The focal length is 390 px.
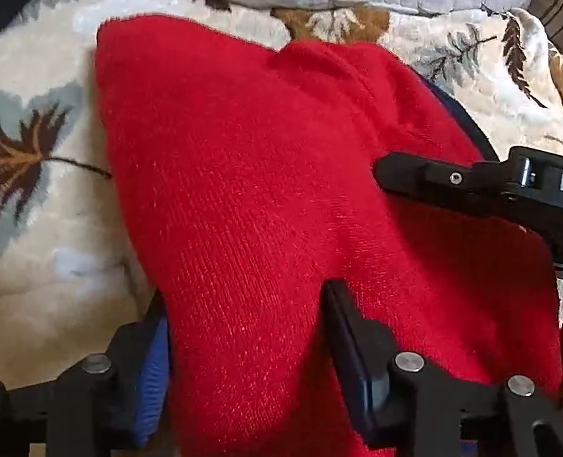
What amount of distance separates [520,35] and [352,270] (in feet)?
1.549

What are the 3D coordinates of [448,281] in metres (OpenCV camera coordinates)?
(0.071, 0.024, 0.154)

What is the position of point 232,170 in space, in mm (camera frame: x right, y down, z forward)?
(-18, -21, 138)

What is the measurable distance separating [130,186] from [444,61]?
31.6 cm

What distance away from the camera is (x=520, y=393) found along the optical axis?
6.7 centimetres

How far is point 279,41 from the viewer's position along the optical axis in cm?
28.9

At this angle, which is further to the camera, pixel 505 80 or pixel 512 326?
pixel 505 80

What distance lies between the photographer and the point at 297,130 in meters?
0.158

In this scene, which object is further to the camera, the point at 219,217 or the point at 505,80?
the point at 505,80

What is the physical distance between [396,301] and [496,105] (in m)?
0.302

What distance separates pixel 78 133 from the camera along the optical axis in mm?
206

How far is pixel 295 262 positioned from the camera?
0.413 ft

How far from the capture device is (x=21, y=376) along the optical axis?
5.29 inches

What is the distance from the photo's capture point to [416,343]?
0.422 feet

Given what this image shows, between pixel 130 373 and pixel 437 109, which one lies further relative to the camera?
pixel 437 109

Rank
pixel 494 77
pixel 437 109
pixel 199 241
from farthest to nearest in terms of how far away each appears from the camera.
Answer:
pixel 494 77 → pixel 437 109 → pixel 199 241

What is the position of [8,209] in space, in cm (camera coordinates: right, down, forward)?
(-14.4, -0.7, 17.0)

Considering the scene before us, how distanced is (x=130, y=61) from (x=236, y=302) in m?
0.152

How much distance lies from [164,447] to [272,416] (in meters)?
0.072

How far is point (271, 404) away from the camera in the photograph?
0.342ft

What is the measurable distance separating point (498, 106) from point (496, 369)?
29.1 centimetres

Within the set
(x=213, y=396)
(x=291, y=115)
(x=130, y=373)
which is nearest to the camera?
(x=130, y=373)

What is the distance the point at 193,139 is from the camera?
14.6 cm
